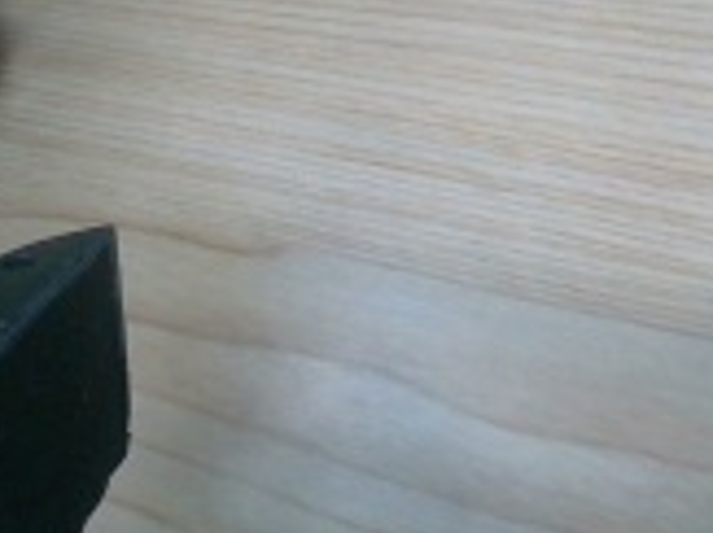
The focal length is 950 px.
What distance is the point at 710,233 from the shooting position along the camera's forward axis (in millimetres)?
137

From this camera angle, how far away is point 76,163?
165 mm

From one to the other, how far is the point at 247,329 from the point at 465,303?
0.106ft

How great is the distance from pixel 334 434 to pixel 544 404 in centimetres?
2.8

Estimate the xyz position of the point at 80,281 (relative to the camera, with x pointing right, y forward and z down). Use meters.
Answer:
(-0.024, 0.086, 0.001)

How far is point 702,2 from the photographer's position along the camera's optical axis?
0.163m

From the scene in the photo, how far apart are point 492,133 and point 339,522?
0.221 feet

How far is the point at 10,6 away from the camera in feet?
0.631

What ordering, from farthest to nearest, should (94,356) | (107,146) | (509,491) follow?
(107,146) > (509,491) > (94,356)

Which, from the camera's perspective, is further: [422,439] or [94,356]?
[422,439]

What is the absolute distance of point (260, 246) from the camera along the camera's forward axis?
149 millimetres

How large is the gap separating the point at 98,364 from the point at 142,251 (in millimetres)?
64

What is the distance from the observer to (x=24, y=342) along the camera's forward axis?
7.7cm

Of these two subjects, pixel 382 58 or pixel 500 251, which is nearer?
pixel 500 251

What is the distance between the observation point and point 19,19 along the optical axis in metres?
0.190

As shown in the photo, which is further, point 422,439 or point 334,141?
point 334,141

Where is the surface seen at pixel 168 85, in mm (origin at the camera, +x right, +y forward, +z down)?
(-34, 173, -33)

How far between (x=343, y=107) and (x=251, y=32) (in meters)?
0.028

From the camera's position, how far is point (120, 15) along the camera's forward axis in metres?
0.185

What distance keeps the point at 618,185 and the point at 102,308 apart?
85 mm

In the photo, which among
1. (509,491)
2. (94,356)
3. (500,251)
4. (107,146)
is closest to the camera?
(94,356)

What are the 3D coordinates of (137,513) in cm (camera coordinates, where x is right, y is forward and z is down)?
(-2.9, 12.8, 3.3)

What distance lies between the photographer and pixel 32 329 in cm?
7.8
